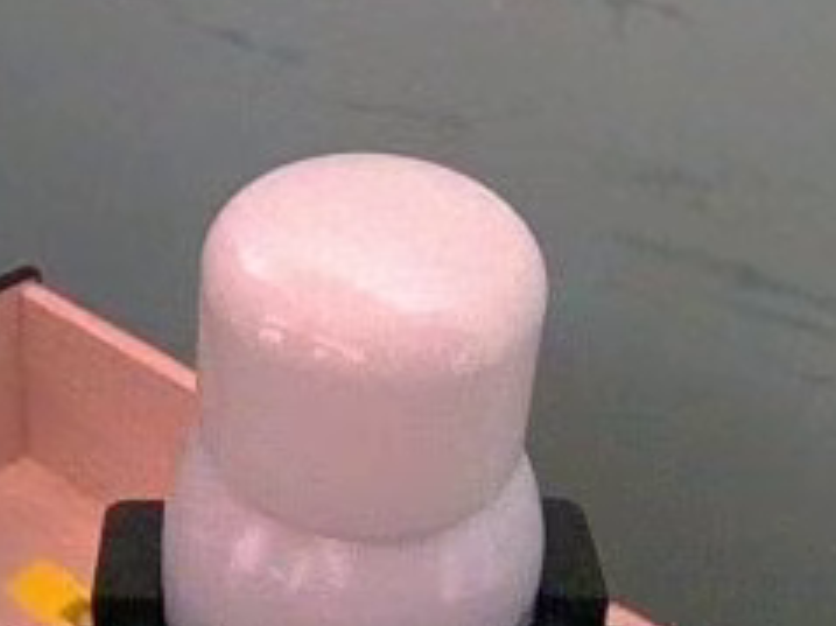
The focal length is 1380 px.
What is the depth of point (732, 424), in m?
0.340
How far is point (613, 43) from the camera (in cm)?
32.9
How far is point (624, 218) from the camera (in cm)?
34.2
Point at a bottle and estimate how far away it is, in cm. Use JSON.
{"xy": [351, 519], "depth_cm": 12.7}
